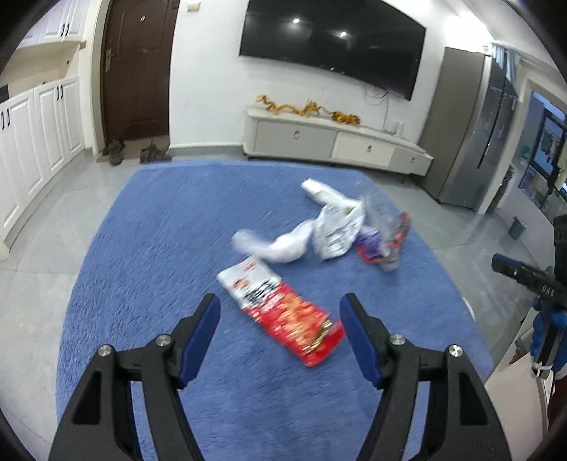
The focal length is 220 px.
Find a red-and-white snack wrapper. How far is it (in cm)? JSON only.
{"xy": [279, 308], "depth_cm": 21.4}
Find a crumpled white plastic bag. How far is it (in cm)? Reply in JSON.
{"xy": [283, 244], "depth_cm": 26.4}
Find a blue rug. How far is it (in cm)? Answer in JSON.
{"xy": [149, 248], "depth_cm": 26.0}
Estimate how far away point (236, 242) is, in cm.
25.3
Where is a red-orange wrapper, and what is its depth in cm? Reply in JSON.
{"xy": [400, 233], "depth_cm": 33.3}
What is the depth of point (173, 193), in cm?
35.8
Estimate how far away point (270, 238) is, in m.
0.315
